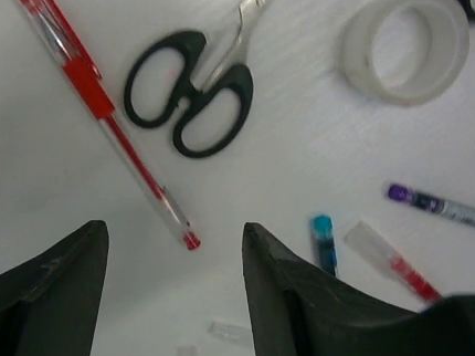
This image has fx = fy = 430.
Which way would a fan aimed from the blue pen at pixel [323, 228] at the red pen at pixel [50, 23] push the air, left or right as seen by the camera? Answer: Left.
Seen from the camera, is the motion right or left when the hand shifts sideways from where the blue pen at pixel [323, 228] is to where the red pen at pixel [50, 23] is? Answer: Left.
